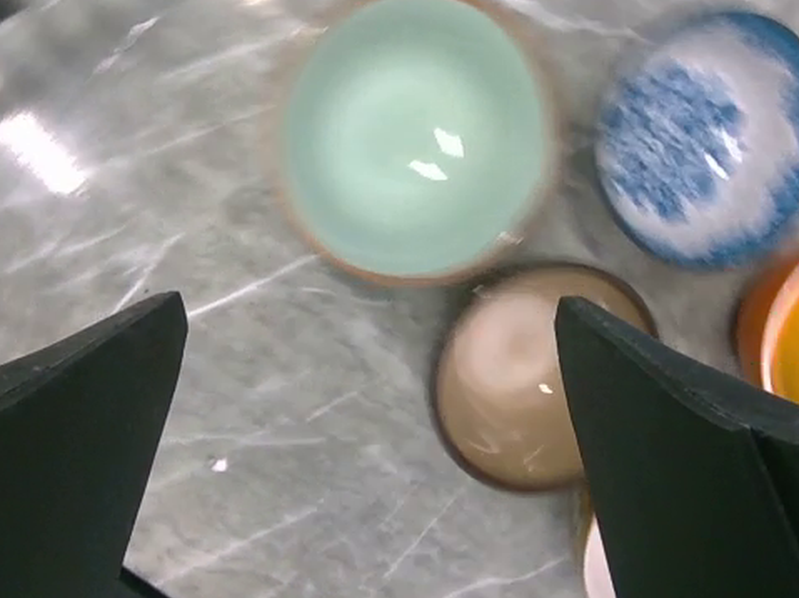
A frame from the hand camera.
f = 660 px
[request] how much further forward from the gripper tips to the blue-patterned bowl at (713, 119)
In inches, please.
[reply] 7.1
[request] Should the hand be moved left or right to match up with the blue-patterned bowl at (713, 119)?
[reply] right
